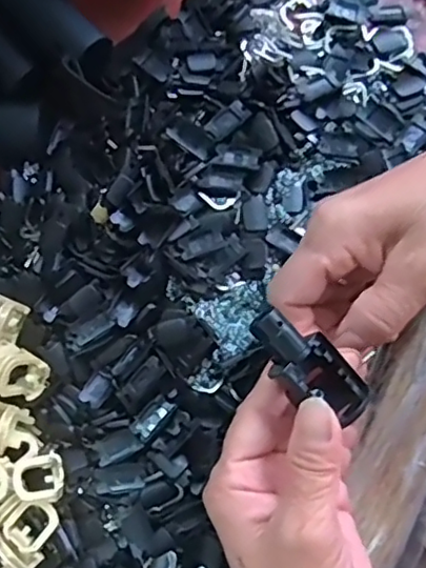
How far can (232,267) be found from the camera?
1.066 feet

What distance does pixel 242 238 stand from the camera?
0.326 meters

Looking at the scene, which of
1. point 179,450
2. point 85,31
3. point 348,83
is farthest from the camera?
point 348,83

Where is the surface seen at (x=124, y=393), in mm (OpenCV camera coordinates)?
(-44, 55, 299)

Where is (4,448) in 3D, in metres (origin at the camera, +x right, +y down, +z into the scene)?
(-0.105, 0.083, 0.293)

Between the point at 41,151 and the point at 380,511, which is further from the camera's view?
the point at 41,151

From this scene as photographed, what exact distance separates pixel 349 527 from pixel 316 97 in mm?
224

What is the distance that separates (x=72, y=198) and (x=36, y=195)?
0.082 feet

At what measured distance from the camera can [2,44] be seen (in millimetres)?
333

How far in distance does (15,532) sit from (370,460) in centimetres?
17.9

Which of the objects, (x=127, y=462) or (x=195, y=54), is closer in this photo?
(x=127, y=462)

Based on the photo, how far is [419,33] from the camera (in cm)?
37.3

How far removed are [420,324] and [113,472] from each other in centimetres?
17.3

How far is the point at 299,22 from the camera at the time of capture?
374 millimetres

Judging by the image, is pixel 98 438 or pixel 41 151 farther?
pixel 41 151

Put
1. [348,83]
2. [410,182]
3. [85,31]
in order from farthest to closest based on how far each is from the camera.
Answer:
1. [348,83]
2. [85,31]
3. [410,182]

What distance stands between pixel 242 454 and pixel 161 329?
84mm

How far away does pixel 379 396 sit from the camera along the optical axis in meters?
0.312

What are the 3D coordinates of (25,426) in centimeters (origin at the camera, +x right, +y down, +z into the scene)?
(-9.6, 7.3, 30.0)

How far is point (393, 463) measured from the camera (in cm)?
30.1

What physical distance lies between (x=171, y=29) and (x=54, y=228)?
0.470 ft

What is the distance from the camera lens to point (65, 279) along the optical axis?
29.8cm

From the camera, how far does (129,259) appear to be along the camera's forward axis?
11.99 inches
